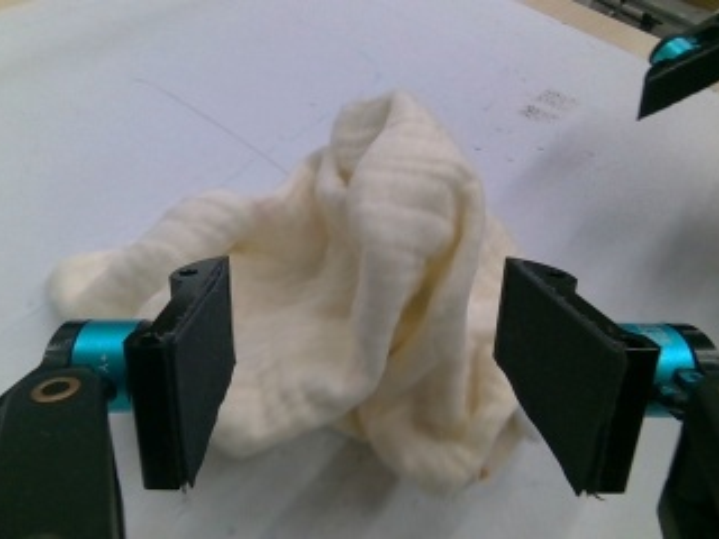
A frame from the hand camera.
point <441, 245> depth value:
13.2 cm.
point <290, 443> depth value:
16.4 cm.
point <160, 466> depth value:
6.9 cm.
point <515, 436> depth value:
18.1 cm.
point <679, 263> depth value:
26.6 cm.
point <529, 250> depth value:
24.8 cm.
